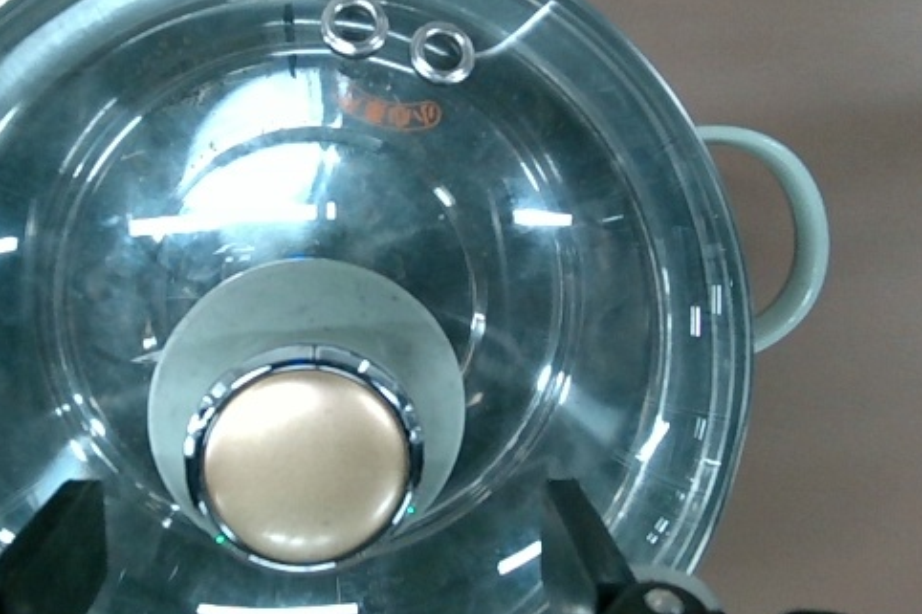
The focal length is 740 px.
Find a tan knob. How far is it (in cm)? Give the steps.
Position in the image: (308, 461)
Edges: (237, 542), (374, 389)
Apparent size = sqrt((374 - 237)^2 + (542 - 389)^2) = 205 px
Physical size: about 3.8 cm
Depth = focal length * physical size / apparent size = 740 * 3.8 / 205 = 13.7 cm
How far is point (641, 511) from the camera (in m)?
0.200
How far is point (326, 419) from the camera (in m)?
0.136
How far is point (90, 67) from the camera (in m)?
0.190
